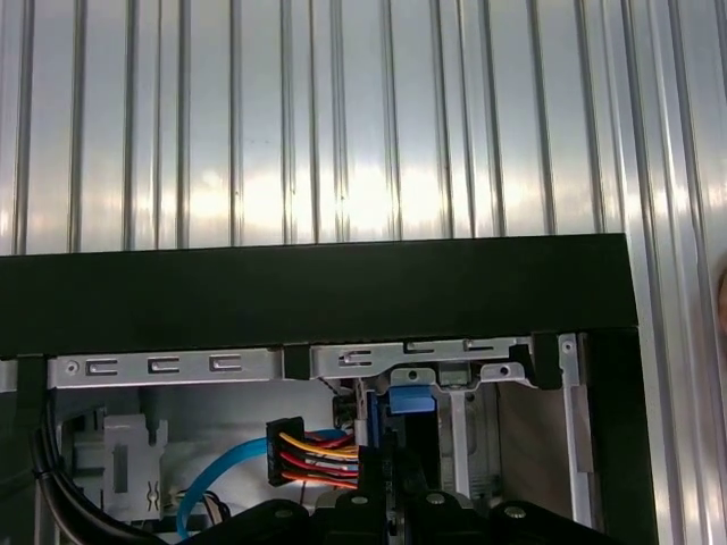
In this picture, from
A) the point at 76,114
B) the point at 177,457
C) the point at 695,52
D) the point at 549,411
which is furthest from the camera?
the point at 695,52

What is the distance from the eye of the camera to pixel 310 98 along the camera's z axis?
1.158 feet

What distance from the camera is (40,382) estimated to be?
15.9 centimetres

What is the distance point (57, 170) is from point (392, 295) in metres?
0.315

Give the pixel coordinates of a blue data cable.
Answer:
[216,467]

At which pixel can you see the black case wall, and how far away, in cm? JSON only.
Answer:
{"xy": [318, 291], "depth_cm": 16.1}

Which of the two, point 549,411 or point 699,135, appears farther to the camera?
point 699,135

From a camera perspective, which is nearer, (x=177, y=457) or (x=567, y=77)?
(x=177, y=457)

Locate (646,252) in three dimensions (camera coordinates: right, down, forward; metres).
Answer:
(0.224, -0.020, 0.352)

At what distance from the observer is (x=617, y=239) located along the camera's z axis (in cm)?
16.7

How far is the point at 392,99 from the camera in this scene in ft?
1.166

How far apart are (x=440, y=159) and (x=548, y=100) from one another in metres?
0.103

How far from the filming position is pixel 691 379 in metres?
0.342

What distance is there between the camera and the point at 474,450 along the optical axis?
0.325 metres

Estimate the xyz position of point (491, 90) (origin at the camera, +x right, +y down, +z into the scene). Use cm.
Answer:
(10.3, -15.1, 36.0)

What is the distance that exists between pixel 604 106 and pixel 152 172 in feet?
1.194

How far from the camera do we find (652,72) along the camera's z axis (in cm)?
36.6

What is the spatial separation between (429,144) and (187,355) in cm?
26.1

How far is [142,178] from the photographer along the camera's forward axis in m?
0.342
